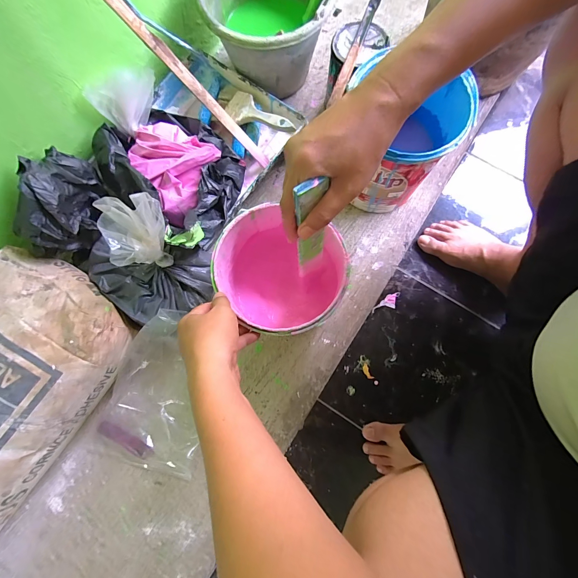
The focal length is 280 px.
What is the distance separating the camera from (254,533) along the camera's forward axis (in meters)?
0.161

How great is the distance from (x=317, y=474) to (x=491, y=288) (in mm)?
474

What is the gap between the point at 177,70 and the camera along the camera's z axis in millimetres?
398

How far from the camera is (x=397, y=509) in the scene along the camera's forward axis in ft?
0.712

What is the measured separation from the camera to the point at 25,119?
43.1 centimetres

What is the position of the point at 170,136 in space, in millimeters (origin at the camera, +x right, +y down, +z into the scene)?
(-229, -293, 547)

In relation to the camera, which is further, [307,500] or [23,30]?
[23,30]

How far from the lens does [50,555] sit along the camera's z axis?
0.493 meters

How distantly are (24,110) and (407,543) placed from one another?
68.9 centimetres

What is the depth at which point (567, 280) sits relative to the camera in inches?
11.86

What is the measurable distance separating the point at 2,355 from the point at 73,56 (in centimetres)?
45.9

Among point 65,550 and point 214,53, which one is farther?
point 214,53

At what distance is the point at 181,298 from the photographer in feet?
1.589

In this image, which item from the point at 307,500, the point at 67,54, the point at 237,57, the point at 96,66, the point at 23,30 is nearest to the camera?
the point at 307,500

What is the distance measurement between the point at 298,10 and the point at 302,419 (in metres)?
0.812

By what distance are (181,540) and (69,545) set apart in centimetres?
19.6

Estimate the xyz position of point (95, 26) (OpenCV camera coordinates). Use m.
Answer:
(-0.298, -0.403, 0.438)

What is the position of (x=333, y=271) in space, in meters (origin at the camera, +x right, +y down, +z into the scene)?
(0.076, -0.029, 0.482)

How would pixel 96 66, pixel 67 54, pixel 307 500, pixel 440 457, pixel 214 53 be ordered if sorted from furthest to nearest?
pixel 214 53 > pixel 96 66 > pixel 67 54 > pixel 440 457 > pixel 307 500

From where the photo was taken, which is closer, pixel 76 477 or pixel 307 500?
pixel 307 500

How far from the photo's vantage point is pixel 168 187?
51.9 centimetres

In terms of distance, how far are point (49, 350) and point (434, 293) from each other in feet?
2.152

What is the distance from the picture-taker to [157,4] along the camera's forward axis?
19.89 inches
